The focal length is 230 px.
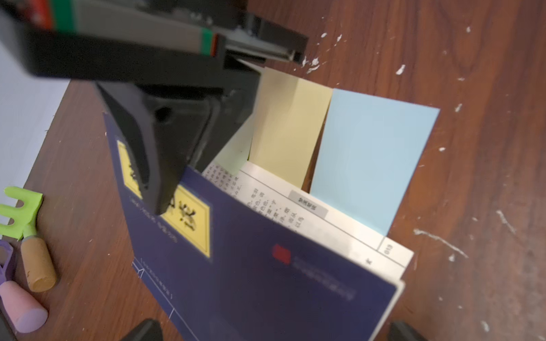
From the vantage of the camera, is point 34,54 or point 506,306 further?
point 506,306

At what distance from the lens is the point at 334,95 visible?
17.4 cm

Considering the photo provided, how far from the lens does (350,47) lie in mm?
183

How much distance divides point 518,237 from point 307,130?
0.124m

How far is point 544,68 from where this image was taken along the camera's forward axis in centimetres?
12.6

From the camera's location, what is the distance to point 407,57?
0.161 meters

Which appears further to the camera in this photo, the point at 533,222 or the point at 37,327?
the point at 37,327

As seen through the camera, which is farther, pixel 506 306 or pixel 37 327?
pixel 37 327

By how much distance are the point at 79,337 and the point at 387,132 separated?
331mm

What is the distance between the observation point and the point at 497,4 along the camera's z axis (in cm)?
14.7

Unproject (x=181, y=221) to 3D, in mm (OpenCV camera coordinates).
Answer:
(-46, 24, 112)

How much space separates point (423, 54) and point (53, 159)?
19.63 inches

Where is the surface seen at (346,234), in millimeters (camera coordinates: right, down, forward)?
(46, 38, 140)

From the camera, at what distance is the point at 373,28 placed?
0.591ft

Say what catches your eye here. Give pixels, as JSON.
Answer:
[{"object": "dark blue book", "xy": [266, 292]}]

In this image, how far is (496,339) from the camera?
0.319ft

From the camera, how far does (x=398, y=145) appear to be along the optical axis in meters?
0.144

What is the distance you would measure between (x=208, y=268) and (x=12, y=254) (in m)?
0.398
